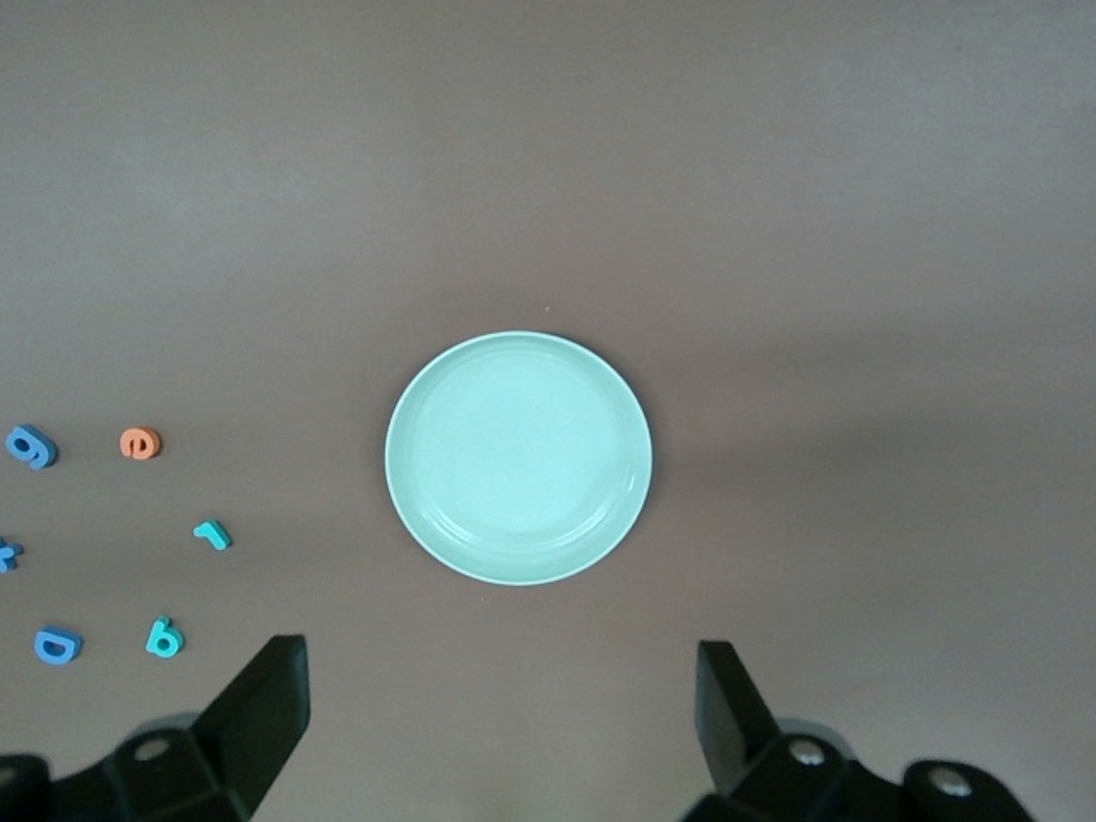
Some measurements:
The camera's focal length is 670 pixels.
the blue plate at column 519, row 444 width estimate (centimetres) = 19.8
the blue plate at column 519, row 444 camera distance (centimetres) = 51.1
